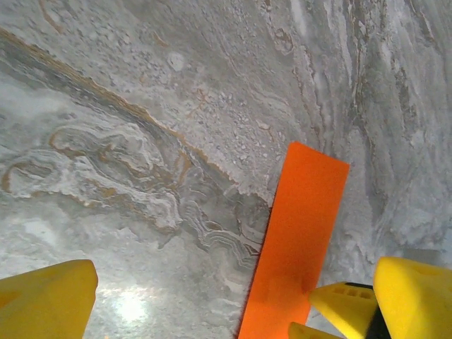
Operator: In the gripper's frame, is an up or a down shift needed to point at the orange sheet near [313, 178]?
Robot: Down.
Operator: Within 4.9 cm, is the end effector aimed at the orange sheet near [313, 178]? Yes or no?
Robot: no
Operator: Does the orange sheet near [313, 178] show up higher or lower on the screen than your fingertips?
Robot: Higher.
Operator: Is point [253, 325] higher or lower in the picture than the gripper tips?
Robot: Lower.
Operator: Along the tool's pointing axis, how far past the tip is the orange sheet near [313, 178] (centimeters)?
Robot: 17.2 cm.
